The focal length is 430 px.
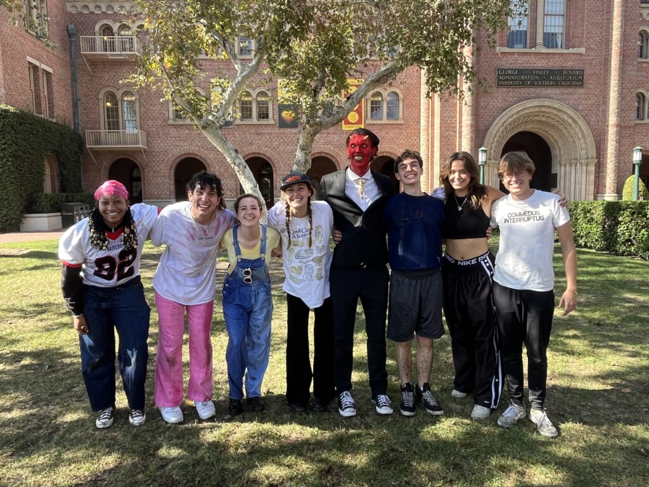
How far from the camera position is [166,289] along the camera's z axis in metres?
3.11

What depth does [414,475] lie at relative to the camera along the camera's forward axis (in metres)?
2.51

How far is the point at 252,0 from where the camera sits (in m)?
8.75

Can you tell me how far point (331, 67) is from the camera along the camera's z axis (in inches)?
377

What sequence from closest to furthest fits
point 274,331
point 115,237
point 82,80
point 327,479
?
1. point 327,479
2. point 115,237
3. point 274,331
4. point 82,80

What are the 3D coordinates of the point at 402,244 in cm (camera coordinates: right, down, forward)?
(57, 1, 312)

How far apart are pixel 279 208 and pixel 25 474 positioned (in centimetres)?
232

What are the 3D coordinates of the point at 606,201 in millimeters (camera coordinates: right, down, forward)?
(7403, -1088, 11180)

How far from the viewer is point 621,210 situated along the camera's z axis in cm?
1070

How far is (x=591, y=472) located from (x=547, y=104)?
2048 centimetres

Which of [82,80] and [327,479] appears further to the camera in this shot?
[82,80]

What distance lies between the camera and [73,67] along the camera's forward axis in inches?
841

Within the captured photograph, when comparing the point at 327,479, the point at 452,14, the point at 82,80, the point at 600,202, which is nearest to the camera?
the point at 327,479

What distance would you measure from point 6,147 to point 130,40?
8.15m

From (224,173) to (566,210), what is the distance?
2075cm

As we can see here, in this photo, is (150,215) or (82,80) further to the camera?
(82,80)

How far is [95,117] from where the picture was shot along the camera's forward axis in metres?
22.0

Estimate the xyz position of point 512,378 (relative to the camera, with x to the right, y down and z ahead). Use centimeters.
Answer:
(136, 98, 310)

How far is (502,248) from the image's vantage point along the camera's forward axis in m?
3.05

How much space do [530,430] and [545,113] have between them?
67.0 feet

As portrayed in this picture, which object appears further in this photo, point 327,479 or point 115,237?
point 115,237

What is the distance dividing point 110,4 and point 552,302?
2512 cm

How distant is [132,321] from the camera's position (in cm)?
305
